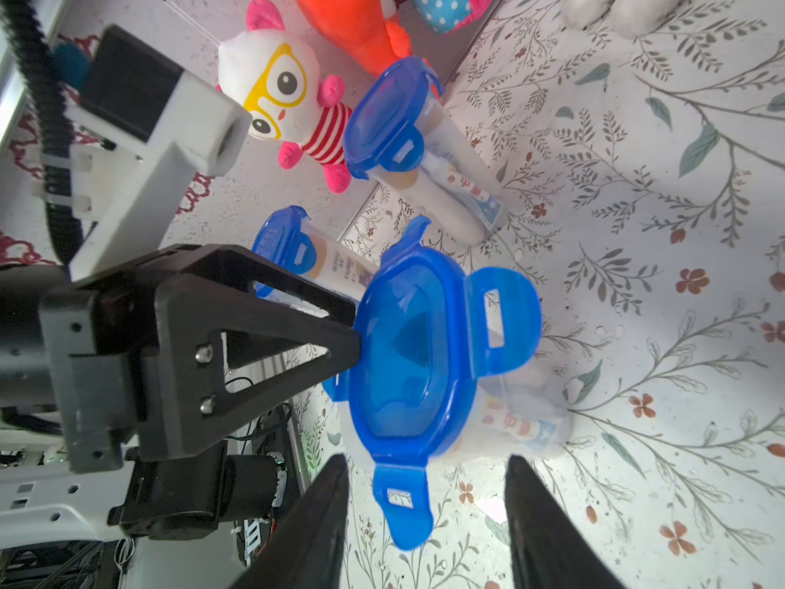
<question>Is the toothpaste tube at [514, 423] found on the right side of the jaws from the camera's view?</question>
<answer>yes</answer>
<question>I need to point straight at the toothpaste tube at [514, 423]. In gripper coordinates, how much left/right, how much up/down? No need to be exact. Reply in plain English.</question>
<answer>To line the gripper up with the toothpaste tube at [514, 423] in its own frame, it should move 0.04 meters to the right and 0.05 meters down.</answer>
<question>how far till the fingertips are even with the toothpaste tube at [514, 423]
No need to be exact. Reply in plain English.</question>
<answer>In the gripper's forward direction, the gap from the tips to the toothpaste tube at [514, 423] measures 0.06 meters.</answer>
